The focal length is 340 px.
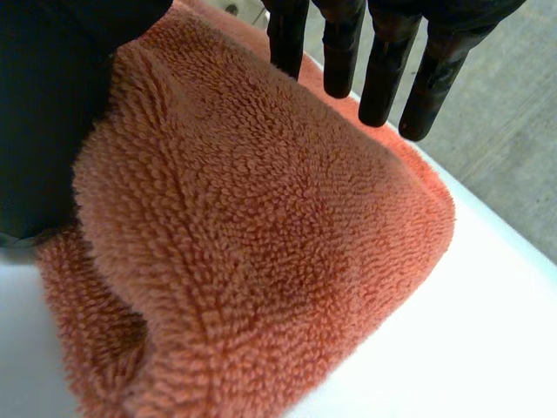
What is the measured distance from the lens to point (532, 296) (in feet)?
1.01

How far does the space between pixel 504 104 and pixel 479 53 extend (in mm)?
102

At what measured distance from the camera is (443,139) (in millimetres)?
638

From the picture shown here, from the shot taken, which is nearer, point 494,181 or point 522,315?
point 522,315

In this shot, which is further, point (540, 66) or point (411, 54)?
point (411, 54)

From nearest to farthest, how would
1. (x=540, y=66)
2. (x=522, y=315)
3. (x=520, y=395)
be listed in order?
(x=520, y=395) < (x=522, y=315) < (x=540, y=66)

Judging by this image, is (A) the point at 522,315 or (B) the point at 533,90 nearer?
(A) the point at 522,315

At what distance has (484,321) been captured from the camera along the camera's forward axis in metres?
0.21

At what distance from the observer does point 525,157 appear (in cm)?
55.5

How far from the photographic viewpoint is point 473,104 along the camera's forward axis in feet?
1.98

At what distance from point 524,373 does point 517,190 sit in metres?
0.47

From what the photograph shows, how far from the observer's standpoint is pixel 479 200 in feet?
1.95

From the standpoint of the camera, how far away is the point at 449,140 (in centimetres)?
63.1

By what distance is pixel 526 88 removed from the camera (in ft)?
1.81

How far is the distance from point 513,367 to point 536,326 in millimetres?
91

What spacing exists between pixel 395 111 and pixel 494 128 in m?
0.18

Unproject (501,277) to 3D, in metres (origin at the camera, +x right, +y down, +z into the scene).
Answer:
(0.199, 0.063, 0.300)

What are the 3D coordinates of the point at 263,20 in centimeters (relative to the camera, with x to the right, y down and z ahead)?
(-2.1, -31.2, 57.3)

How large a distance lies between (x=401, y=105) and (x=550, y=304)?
1.540 ft

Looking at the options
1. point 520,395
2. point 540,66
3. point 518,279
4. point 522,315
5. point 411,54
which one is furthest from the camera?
point 411,54

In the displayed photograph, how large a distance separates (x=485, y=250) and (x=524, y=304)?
0.07 meters

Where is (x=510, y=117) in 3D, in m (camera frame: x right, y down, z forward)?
(0.392, -0.149, 0.567)

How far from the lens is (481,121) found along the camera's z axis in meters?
0.59
